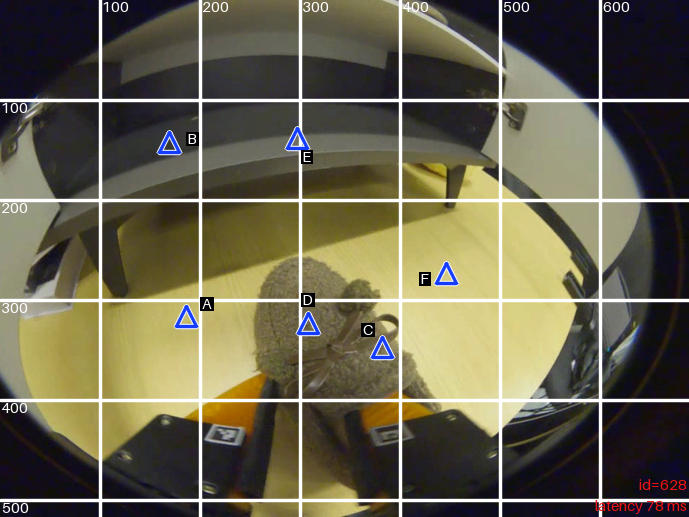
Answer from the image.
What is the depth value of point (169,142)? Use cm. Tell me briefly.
12.5 centimetres.
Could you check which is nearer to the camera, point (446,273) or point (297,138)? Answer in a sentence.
Point (297,138) is nearer.
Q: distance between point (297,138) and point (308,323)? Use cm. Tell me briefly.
About 14.2 centimetres, straight-line.
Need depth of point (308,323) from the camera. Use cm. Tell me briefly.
Approximately 12.5 centimetres.
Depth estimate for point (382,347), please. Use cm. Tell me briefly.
Close to 11.5 centimetres.
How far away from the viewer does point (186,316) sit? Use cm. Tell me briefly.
Close to 15.0 centimetres.
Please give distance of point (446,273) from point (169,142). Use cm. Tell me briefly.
Around 31.1 centimetres.
